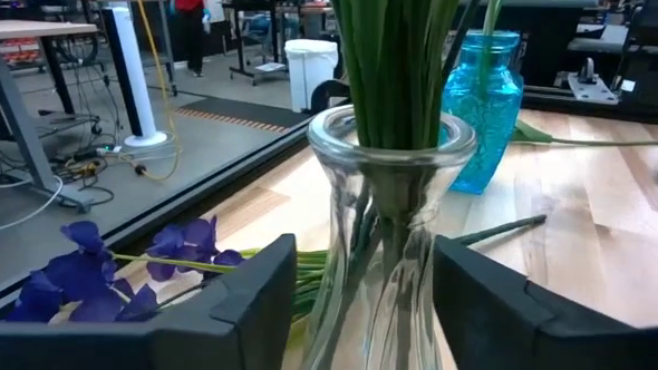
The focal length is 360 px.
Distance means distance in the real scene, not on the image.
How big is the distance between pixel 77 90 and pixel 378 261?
423.5cm

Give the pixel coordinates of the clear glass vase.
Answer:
[377, 244]

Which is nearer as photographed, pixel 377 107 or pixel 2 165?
pixel 377 107

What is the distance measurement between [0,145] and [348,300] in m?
3.076

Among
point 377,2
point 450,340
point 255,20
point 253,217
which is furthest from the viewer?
point 255,20

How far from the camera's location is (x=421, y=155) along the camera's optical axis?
0.071 meters

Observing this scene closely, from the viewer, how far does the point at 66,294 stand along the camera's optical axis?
0.464 ft

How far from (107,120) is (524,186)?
3.330 metres

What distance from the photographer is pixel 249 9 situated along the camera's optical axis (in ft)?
12.947

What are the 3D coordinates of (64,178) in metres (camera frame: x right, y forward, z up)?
(-1.562, 2.116, 0.036)

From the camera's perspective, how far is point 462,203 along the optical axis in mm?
293

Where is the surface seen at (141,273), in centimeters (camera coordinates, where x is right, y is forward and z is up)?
(-11.4, 21.7, -5.4)

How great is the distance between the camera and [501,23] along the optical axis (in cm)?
80.4

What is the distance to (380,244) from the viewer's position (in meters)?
0.082

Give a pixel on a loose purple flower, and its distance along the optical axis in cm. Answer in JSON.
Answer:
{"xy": [79, 276], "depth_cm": 14.2}

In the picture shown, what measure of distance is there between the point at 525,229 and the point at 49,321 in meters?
0.281

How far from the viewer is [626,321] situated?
0.186 m

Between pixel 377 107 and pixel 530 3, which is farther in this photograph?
pixel 530 3

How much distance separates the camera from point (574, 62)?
763mm
